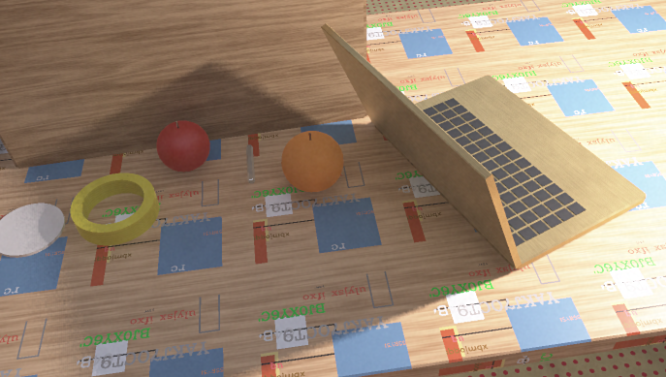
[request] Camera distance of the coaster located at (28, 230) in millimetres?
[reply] 784mm
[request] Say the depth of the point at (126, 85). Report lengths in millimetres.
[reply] 812mm
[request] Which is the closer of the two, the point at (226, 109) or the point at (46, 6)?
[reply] the point at (46, 6)
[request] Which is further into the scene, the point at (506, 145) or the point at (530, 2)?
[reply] the point at (530, 2)
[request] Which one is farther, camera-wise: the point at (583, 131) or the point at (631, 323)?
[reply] the point at (583, 131)
